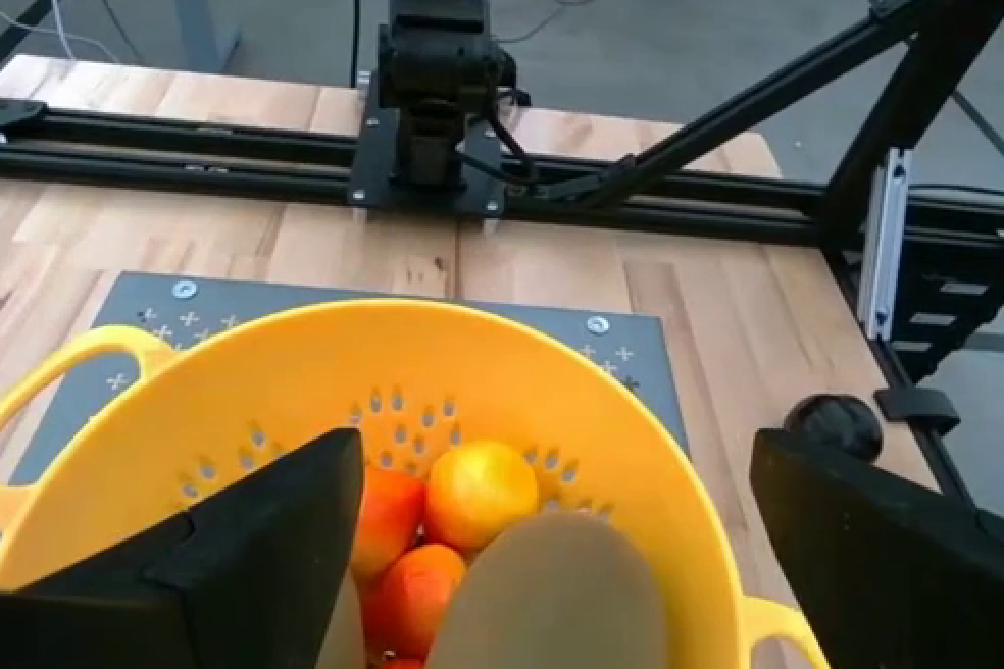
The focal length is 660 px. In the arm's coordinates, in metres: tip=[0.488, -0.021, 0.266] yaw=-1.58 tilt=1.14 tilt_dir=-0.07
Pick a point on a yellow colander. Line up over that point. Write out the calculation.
Yellow colander: pixel (154, 413)
Spot straight below the gripper: (521, 595)
Gap right in the image ≈ -0.088 m
Gap up in the image ≈ 0.036 m
Image right, in the arm's axes = (cos(yaw), sin(yaw)) = (cos(-1.58), sin(-1.58)) = (-0.009, -1.000)
Image up, in the arm's axes = (-sin(yaw), cos(yaw)) = (1.000, -0.009)
Move = gap right × image right + gap up × image up = -0.088 × (-0.009, -1.000) + 0.036 × (1.000, -0.009) = (0.037, 0.088) m
New position = tip + move = (0.488, -0.021) + (0.037, 0.088) = (0.525, 0.067) m
Distance to move = √(0.037² + 0.088²) = 0.095 m
Already lined up (within 0.02 m)? 0.095 ≥ 0.02, so no
